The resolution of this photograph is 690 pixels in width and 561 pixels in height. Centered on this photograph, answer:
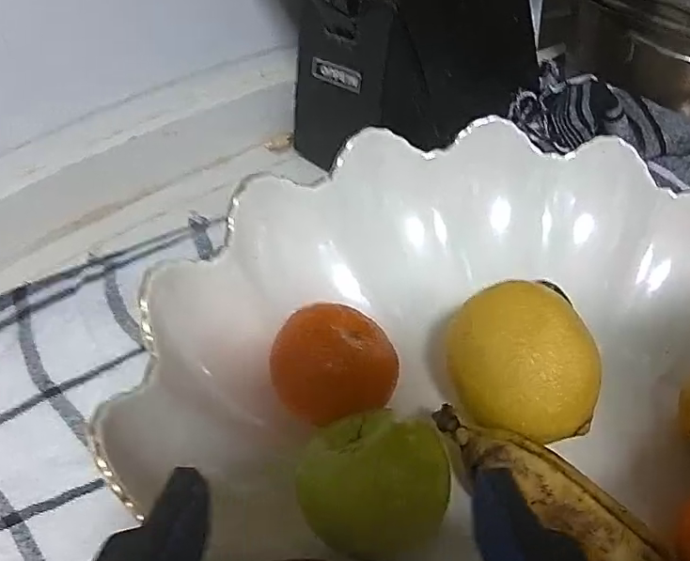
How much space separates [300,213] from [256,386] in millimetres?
78

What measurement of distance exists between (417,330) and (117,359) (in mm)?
143

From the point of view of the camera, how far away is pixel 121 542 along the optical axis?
0.082m

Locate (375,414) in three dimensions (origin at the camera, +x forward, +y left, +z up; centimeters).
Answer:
(17.9, -1.0, -4.2)

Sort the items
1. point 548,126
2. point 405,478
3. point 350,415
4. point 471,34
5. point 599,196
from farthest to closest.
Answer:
point 548,126, point 471,34, point 599,196, point 350,415, point 405,478

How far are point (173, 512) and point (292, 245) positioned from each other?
0.163m

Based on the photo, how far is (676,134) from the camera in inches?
13.73

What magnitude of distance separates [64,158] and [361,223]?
19.9cm

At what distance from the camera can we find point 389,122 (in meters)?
0.320

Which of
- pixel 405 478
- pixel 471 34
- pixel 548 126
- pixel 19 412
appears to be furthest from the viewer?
pixel 548 126

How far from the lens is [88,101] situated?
326 millimetres

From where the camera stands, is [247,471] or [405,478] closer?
[405,478]

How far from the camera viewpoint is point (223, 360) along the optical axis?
0.692 feet

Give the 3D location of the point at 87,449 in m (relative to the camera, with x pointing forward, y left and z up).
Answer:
(0.225, 0.112, -0.071)

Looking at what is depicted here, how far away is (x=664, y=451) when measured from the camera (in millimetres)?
203

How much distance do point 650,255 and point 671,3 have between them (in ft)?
0.709

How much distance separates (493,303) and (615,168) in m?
0.120

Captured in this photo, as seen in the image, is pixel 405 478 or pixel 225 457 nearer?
pixel 405 478

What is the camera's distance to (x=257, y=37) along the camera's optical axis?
0.375 meters

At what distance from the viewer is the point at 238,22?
35.9 cm

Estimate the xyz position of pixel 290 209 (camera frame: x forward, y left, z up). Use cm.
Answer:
(24.6, 2.3, 3.1)

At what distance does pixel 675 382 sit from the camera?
226 mm
